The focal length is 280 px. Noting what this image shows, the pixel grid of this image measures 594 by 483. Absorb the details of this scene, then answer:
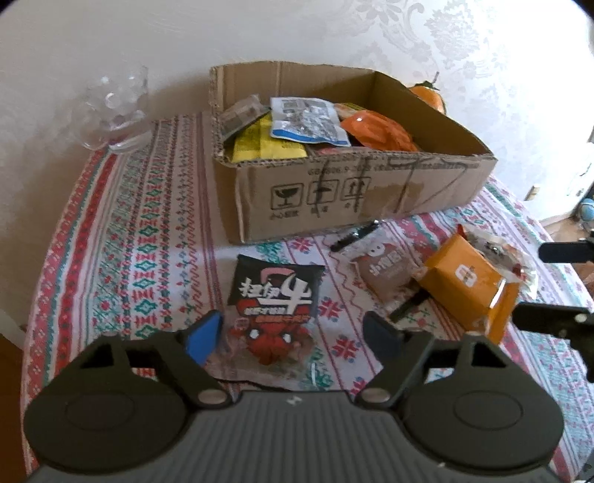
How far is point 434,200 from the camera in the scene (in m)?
0.22

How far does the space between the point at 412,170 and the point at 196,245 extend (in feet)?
0.55

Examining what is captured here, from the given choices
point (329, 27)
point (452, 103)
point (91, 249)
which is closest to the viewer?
point (91, 249)

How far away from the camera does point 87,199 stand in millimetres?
224

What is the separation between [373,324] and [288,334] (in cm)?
4.6

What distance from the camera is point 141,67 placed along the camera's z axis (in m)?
0.26

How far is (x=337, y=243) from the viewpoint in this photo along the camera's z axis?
205 mm

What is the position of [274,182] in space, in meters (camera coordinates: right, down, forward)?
(-0.012, -0.039, 0.160)

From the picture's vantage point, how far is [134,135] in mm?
288

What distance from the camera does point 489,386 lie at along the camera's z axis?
52mm

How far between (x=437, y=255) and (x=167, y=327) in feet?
0.61

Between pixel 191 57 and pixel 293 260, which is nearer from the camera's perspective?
pixel 293 260

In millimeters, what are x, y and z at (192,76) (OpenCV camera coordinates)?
(-140, -237, 307)

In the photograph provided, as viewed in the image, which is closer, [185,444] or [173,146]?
[185,444]

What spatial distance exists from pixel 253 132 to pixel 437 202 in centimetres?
18.9

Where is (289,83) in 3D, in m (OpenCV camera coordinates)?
(-0.007, -0.230, 0.336)

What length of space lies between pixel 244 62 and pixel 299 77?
0.08 m

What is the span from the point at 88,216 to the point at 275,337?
21.3 cm

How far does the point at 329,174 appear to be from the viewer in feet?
0.55

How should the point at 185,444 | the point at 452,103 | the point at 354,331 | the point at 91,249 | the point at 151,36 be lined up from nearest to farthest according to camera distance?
1. the point at 185,444
2. the point at 354,331
3. the point at 91,249
4. the point at 151,36
5. the point at 452,103

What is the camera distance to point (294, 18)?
0.928 feet

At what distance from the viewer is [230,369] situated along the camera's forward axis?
0.447 ft

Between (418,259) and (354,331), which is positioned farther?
(418,259)
